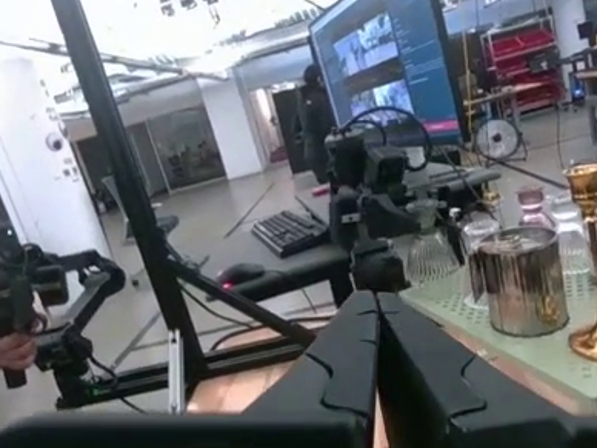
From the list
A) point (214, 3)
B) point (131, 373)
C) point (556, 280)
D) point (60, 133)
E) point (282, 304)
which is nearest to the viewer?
point (556, 280)

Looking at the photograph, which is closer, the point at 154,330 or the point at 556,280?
the point at 556,280

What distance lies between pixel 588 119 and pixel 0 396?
5.62 metres

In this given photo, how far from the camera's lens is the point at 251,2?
473.4cm

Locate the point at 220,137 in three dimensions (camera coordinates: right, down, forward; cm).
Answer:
(-75.9, -85.0, 498.6)

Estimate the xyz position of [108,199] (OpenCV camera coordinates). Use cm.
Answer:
(-192.5, -25.0, 519.5)

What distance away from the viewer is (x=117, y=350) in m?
3.75

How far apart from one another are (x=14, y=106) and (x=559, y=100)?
505.9 cm

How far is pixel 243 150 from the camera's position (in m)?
5.03

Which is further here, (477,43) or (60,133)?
(477,43)

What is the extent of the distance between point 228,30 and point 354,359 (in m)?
5.11

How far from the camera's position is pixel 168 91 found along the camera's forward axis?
4.85m

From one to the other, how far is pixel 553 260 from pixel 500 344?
0.313 feet

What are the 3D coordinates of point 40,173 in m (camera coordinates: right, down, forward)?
(-2.129, -0.421, 4.257)

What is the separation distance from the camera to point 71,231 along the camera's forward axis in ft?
14.41

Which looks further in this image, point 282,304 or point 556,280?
point 282,304

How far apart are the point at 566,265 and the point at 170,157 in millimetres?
4717

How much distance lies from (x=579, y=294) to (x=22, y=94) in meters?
4.58

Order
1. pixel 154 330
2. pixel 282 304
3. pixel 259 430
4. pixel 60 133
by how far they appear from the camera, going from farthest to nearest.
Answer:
pixel 60 133, pixel 154 330, pixel 282 304, pixel 259 430

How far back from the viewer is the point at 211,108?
194.24 inches

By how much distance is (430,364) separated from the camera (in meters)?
0.07

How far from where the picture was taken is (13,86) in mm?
4130

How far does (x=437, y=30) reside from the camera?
39.83 inches
